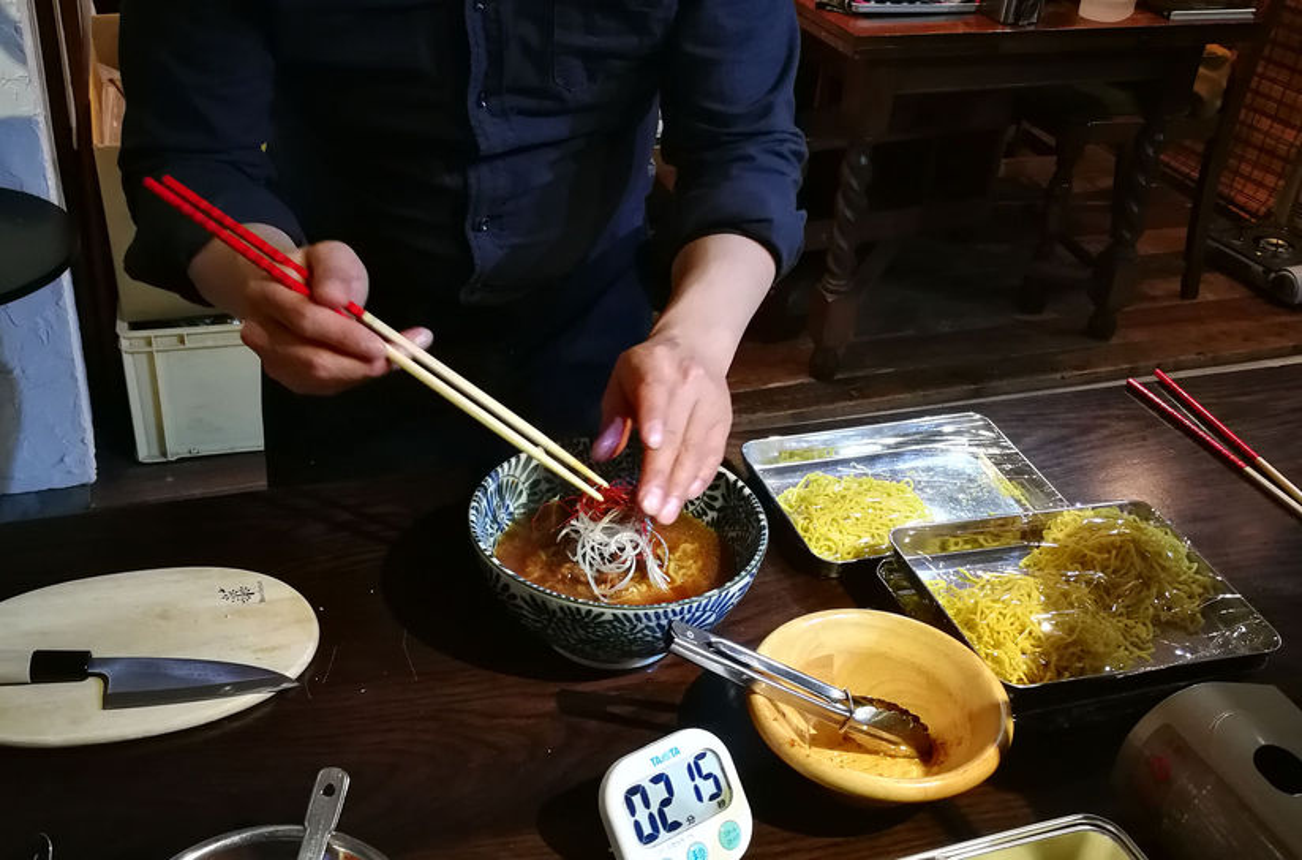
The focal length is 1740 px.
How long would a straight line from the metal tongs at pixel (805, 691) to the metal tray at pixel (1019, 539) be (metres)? roughly 0.28 metres
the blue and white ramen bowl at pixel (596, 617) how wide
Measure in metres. roughly 0.17 metres
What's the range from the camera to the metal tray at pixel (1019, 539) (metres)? roughly 1.23 metres
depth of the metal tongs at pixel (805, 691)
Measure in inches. roughly 40 inches
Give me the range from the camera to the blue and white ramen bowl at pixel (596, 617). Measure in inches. roughly 40 inches
